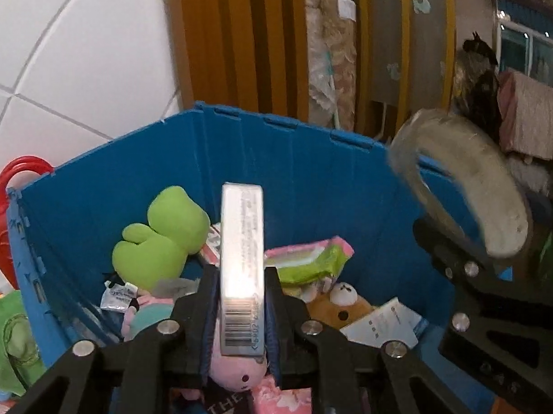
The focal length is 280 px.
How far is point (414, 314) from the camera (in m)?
0.300
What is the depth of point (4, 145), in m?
0.438
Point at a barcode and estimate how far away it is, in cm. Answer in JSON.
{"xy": [239, 312], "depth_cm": 10.4}
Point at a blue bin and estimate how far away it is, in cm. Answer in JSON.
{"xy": [327, 184], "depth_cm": 36.9}
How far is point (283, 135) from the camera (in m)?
0.389
